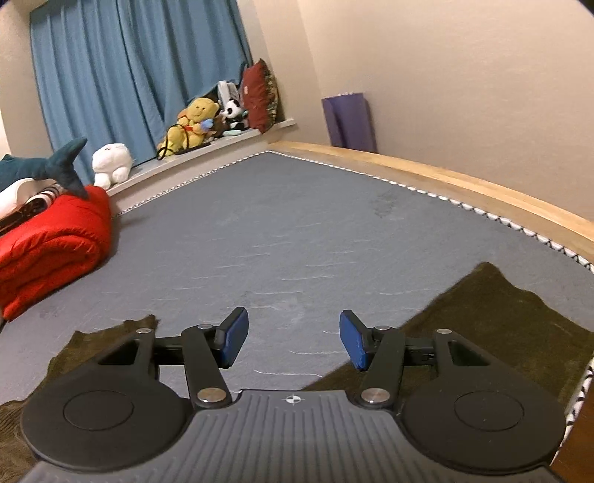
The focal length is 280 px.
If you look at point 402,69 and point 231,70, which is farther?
point 231,70

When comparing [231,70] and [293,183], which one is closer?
[293,183]

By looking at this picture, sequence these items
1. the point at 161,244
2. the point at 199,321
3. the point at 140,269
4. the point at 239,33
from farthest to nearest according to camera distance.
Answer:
the point at 239,33 > the point at 161,244 > the point at 140,269 > the point at 199,321

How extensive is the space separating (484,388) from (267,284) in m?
0.437

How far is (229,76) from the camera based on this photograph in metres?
1.681

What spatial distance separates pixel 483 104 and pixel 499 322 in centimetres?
77.5

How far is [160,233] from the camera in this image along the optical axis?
0.816 meters

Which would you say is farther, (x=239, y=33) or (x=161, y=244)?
(x=239, y=33)

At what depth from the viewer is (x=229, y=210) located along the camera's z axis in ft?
2.672

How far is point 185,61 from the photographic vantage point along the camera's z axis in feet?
4.978

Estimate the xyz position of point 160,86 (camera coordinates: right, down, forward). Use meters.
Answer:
(-0.944, -1.117, 1.502)

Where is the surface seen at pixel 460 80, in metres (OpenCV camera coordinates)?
(0.554, -0.572, 0.691)

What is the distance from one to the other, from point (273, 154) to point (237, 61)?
3.299 ft

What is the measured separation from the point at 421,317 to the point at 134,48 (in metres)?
2.171

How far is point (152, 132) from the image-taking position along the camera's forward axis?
1591mm

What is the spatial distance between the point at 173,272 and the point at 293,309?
1.082 ft

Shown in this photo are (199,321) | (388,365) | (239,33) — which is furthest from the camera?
(239,33)

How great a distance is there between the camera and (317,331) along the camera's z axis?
14.22 inches

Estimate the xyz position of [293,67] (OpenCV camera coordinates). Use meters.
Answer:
(-0.019, -0.960, 1.243)

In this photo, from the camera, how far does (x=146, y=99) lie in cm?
148.6

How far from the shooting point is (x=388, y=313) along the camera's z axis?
1.163ft

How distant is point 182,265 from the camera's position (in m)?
0.605

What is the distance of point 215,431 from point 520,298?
410 mm
